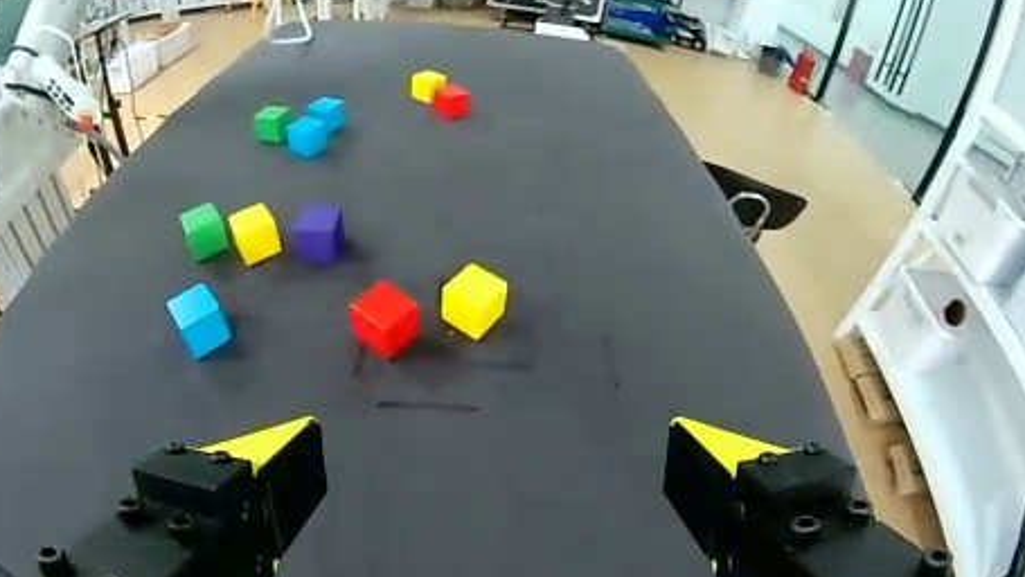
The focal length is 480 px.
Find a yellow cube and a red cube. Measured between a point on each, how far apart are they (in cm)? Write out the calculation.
Yellow cube: pixel (476, 296), depth ~ 29.2 cm
Red cube: pixel (386, 314), depth ~ 27.1 cm
Offset across the image ~ 5.2 cm
Depth offset = 29.2 - 27.1 = 2.1 cm
Straight-line distance = sqrt(offset across the image**2 + depth offset**2) = sqrt(5.2**2 + 2.1**2) = 5.6 cm
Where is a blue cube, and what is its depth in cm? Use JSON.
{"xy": [199, 318], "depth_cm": 24.2}
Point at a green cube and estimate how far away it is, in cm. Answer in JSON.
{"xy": [206, 228], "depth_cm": 30.6}
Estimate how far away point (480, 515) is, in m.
0.22
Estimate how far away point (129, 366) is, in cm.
23.6
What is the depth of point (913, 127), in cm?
265.8
